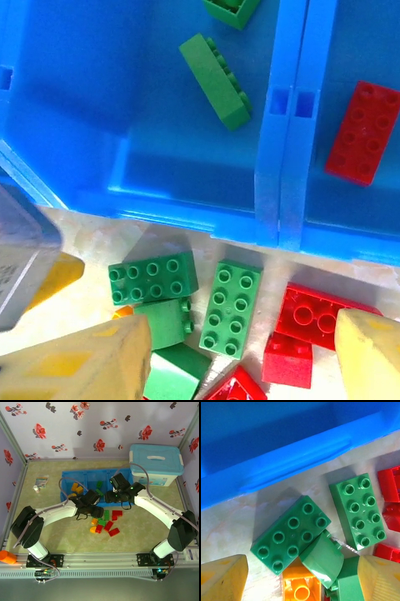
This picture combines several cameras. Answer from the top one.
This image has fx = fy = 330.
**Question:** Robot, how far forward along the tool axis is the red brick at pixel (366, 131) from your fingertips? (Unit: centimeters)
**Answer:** 14.3 centimeters

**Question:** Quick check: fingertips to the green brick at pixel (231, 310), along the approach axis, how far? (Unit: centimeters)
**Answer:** 10.5 centimeters

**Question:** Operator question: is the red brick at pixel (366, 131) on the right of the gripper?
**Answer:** Yep

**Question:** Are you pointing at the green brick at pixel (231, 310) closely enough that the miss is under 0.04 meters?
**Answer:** Nope

